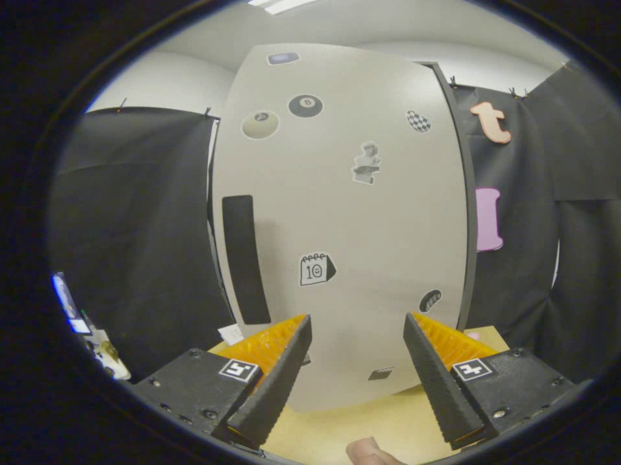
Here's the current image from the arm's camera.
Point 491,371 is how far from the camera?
It's 0.042 m away.

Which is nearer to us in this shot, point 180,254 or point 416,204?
Point 416,204.

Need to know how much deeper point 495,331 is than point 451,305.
It's 0.223 m deeper.

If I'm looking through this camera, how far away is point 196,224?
Somewhere near 1.063 m.

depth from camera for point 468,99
I'd say 0.601 m.

